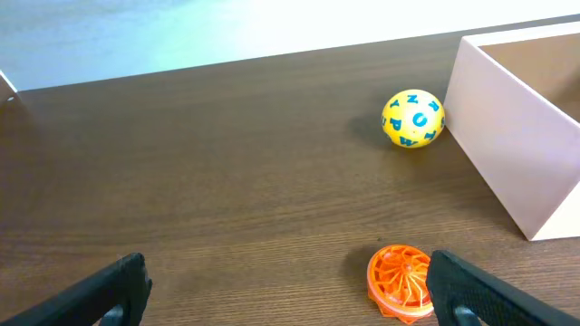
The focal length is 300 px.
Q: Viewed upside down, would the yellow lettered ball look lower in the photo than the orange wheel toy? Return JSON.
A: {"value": "yes"}
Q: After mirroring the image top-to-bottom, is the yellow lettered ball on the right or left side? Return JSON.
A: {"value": "right"}
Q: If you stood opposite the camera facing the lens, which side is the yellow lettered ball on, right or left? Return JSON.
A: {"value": "left"}
